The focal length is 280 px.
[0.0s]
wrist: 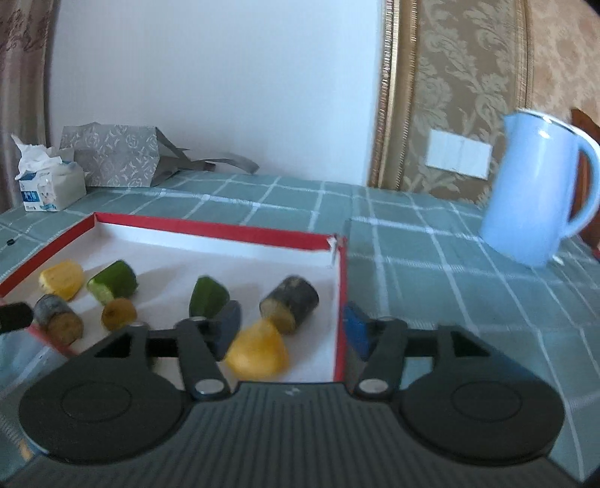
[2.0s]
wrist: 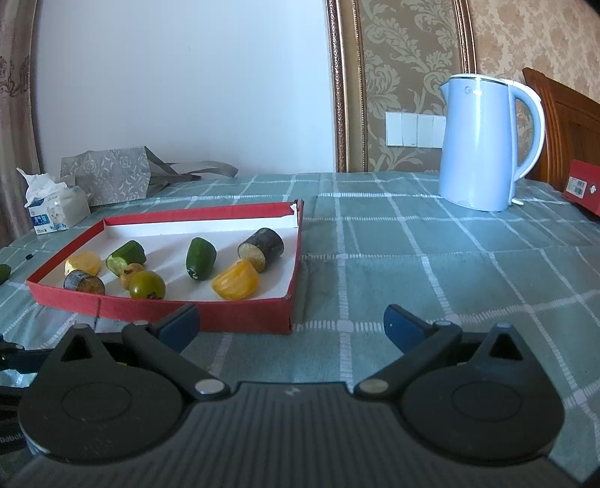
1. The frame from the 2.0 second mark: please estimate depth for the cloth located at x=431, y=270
26.0 cm
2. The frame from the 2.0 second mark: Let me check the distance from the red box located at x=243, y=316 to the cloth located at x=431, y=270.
19.2 cm
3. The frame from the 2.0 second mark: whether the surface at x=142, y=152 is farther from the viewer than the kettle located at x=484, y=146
Yes
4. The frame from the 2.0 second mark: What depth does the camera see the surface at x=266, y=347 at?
19.1 cm
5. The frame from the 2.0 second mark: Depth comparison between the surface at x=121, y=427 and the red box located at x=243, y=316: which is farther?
The red box located at x=243, y=316
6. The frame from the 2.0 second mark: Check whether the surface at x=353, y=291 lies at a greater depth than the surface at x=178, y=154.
No
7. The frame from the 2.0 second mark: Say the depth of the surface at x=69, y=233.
42.6 cm
